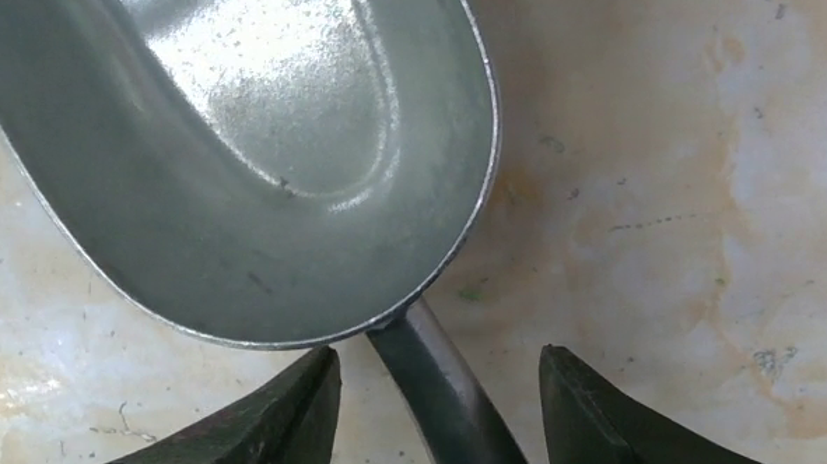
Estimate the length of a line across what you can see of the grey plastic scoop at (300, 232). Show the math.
True size ≈ 6.7 cm
Endpoints: (156, 314), (498, 121)
Size in pixels = √((498 - 156)² + (314 - 121)²) = 393 px
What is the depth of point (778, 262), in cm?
15.6
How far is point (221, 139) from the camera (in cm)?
13.7
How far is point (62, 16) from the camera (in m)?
0.114
